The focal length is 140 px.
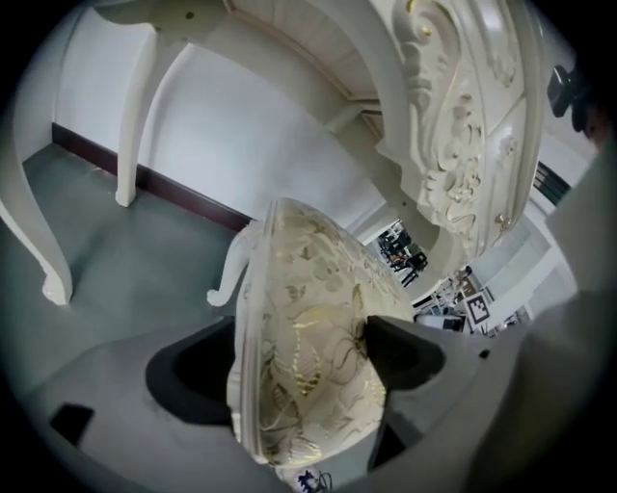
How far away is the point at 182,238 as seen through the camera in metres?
0.457

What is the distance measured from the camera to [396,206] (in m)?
0.529

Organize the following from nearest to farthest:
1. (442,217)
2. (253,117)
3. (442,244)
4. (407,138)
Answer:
(407,138) < (442,217) < (442,244) < (253,117)

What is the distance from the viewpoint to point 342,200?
23.89 inches

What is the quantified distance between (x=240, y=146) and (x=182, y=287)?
0.505 m

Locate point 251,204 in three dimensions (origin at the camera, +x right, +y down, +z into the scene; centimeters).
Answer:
(-23.2, -17.3, 55.0)

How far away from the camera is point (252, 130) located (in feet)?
1.168

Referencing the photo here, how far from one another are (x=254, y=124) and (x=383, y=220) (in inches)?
23.95

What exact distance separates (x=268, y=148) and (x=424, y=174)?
1.551 feet

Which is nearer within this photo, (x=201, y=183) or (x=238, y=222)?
(x=201, y=183)

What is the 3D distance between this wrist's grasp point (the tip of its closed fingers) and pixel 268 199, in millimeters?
527

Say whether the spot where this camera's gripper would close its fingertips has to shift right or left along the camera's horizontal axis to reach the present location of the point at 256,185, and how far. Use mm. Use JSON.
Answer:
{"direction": "left", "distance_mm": 199}

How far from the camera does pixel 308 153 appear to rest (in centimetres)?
43.9

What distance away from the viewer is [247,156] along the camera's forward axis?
0.412 m

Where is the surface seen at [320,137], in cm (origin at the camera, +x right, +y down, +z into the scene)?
(3.7, -35.6, 40.2)

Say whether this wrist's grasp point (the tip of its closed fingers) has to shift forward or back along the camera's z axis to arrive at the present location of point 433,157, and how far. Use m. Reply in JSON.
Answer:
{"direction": "back", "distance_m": 0.044}

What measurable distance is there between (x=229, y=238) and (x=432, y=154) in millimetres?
694

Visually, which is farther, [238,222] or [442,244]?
[238,222]

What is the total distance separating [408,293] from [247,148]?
719 millimetres

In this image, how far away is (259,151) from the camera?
410 millimetres

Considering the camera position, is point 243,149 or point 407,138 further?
point 243,149

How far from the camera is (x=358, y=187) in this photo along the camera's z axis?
565mm

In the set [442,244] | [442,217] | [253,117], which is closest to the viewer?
[442,217]

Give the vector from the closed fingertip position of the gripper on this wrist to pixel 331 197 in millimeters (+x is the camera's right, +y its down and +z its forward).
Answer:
(85, -262, 477)

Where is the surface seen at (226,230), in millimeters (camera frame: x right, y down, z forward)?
(-376, -77, 607)

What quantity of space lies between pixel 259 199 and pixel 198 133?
1.046 ft

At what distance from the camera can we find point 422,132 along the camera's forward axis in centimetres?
5.6
